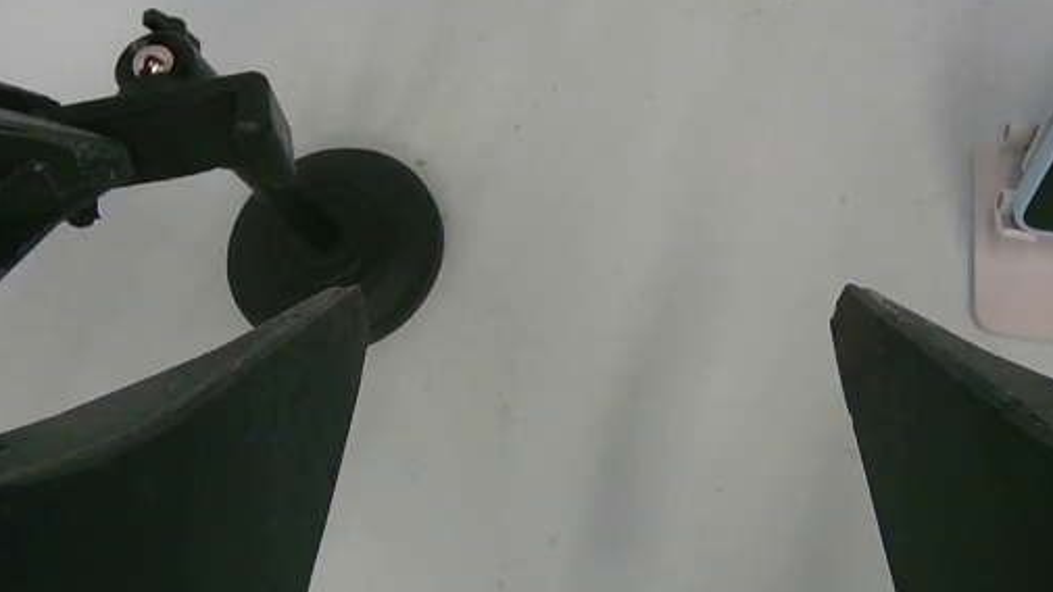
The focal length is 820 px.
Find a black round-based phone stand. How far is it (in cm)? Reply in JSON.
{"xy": [388, 244], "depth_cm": 41.4}
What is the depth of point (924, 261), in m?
0.411
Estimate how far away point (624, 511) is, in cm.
37.1
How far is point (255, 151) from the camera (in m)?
0.264
